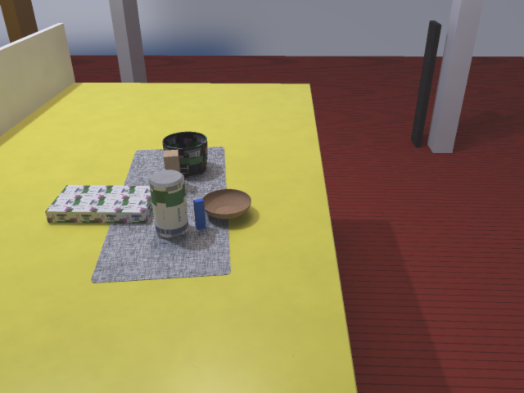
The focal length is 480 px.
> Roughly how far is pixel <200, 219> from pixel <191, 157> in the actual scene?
0.232 metres
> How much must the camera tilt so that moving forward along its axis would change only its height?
61°
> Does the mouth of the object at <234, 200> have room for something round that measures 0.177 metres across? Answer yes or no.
No
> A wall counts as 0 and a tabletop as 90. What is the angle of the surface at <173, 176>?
90°
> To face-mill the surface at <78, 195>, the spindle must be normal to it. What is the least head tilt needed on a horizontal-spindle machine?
90°
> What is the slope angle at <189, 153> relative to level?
89°
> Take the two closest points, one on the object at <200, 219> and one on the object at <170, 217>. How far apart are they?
0.014 metres
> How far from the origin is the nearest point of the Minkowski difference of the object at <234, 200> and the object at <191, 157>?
0.137 metres
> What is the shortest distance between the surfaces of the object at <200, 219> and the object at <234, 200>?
0.010 metres
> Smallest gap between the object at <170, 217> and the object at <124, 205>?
0.031 metres
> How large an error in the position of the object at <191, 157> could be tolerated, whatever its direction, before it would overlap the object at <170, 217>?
0.191 metres
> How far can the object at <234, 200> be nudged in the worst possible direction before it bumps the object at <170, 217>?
0.037 metres
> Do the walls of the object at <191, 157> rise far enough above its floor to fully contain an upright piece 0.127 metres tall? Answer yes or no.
No
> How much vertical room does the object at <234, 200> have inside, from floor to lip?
0.028 metres
